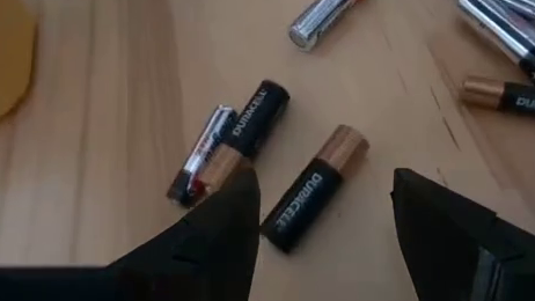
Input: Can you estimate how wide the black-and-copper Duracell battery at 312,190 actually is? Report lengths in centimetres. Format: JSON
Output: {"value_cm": 1.3}
